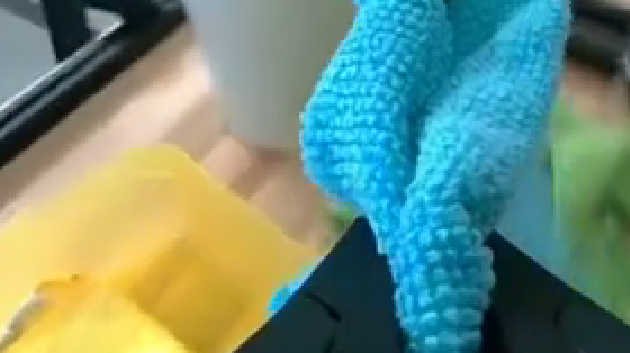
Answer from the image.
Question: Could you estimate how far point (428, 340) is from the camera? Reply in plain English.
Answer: Point (428, 340) sits about 7.4 cm away.

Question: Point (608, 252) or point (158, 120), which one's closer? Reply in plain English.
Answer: Point (608, 252), by the look of it.

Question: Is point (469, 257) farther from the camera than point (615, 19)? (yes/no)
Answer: No.

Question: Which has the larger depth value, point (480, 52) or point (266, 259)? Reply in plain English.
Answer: The more distant is point (266, 259).

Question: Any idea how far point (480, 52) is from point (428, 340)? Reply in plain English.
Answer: About 4.4 cm, straight-line.

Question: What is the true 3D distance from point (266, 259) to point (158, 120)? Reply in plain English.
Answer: I get 15.4 cm.

